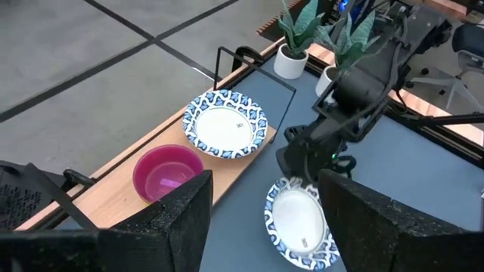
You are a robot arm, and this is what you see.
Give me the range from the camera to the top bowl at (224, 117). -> 58.0 centimeters or so.
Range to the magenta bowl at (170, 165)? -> That's 46.3 centimeters.
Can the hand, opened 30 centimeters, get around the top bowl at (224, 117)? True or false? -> true
